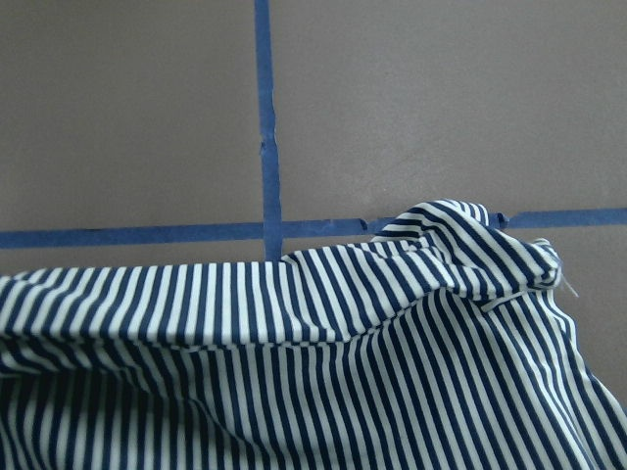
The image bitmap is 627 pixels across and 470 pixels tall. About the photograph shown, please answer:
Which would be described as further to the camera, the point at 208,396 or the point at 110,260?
the point at 110,260

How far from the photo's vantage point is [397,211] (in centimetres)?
25.0

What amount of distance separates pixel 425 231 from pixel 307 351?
0.085 m

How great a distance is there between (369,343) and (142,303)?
4.07 inches

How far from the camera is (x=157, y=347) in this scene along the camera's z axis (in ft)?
0.617

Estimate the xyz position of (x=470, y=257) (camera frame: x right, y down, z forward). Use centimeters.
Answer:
(7.5, 1.1, 21.7)

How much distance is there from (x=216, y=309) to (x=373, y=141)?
5.38 inches

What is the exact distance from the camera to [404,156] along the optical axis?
266mm

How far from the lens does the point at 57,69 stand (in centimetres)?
27.8

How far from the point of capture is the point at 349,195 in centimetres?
25.3

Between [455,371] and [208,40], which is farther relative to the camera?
[208,40]

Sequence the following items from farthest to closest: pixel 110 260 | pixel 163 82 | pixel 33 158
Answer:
1. pixel 163 82
2. pixel 33 158
3. pixel 110 260

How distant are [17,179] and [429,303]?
0.227 m

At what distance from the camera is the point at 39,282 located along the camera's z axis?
21.5 cm

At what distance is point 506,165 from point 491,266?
0.083 metres

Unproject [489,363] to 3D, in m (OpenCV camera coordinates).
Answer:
(0.078, 0.058, 0.203)

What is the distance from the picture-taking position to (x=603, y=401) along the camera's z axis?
20.6 centimetres

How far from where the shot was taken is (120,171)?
252mm

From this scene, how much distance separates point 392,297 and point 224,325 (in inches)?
3.01

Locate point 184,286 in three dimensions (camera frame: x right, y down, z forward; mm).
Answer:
(-61, 25, 211)

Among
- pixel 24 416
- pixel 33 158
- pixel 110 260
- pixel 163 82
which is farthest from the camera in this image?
pixel 163 82

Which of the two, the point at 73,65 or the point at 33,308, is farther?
the point at 73,65

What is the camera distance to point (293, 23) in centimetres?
30.4
